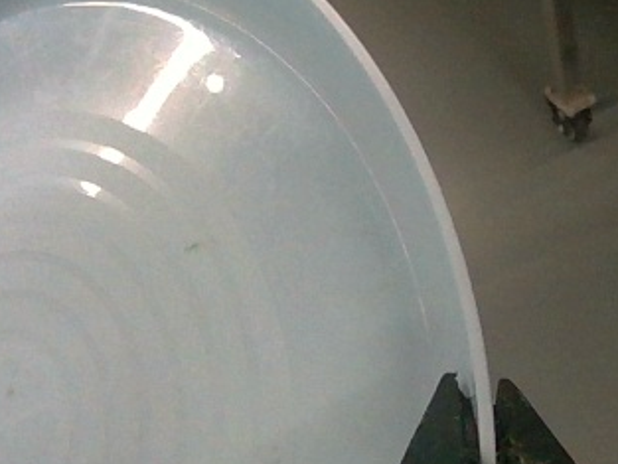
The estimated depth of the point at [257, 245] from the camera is 4.8 inches.
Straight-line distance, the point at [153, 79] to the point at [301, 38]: 1.3 inches.
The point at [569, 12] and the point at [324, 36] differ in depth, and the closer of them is the point at [324, 36].
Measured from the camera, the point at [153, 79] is 5.3 inches away.
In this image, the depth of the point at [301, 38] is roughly 4.4 inches.
